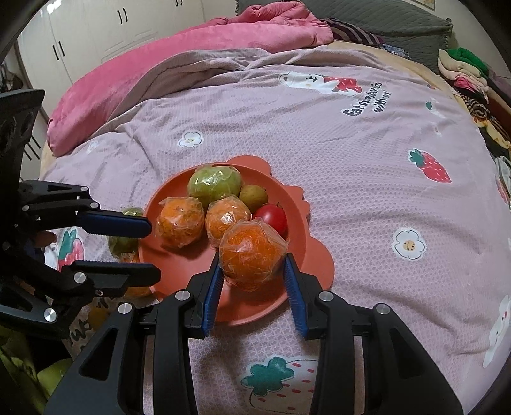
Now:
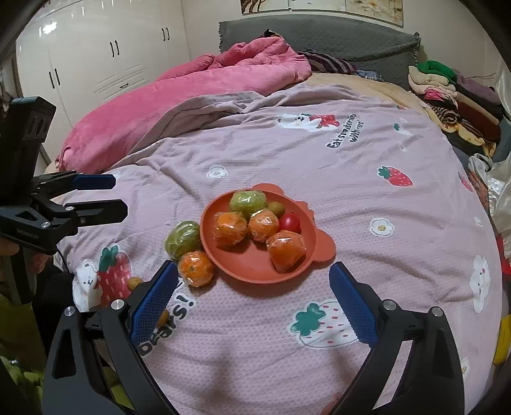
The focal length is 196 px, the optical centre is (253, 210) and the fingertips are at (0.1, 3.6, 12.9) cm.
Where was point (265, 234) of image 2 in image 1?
[223, 238]
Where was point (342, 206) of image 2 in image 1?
[356, 201]
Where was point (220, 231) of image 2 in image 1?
[161, 227]
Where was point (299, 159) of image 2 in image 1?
[302, 125]
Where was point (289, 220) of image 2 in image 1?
[269, 216]
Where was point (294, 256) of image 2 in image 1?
[261, 280]
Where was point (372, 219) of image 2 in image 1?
[398, 229]
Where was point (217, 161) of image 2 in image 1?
[194, 125]
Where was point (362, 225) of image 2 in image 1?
[382, 237]
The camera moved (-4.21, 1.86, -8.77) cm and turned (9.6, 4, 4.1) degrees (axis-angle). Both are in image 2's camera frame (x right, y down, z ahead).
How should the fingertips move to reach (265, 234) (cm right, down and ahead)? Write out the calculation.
In image 1: (223, 238)
Lens distortion: small
Without the rotation = (223, 238) rotated by (-9.6, -4, -4.1) degrees = (211, 276)
Shift in x = 211 - 265 = -54 px
Pixels from centre = 211 - 253 = -42 px
Depth = (focal length · move right - pixels from centre · move ahead) / shift = (196 · (-4.21) - (-42) · (-8.77)) / (-54) = (-825.16 - 368.34) / (-54) = -1193.5 / (-54) = 22.1 cm
Right of the camera = (x - centre x) · depth / focal length = (265 - 253) · 22.1 / 196 = 1.4 cm
Down from the camera = (y - centre y) · depth / focal length = (234 - 210) · 22.1 / 196 = 2.7 cm
Offset = (right, down, depth) - fingertips = (1.4, 2.7, 22.1) - (0.1, 3.6, 12.9) = (1.3, -0.9, 9.2) cm
Between the fingers? no
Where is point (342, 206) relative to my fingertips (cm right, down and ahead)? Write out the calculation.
In image 1: (356, 201)
Lens distortion: large, but it mostly cancels out here
Without the rotation = (356, 201) rotated by (-9.6, -4, -4.1) degrees = (340, 227)
Shift in y = 227 - 206 = 21 px
Pixels from centre = 227 - 210 = 17 px
Depth = (focal length · move down - pixels from centre · move ahead) / shift = (196 · 1.86 - 17 · (-8.77)) / 21 = (364.56 - (-149.09)) / 21 = 513.65 / 21 = 24.5 cm
Right of the camera ≈ 12.0 cm
Down from the camera ≈ -0.5 cm
Offset = (right, down, depth) - fingertips = (12.0, -0.5, 24.5) - (0.1, 3.6, 12.9) = (11.9, -4.1, 11.6) cm
Between the fingers? no
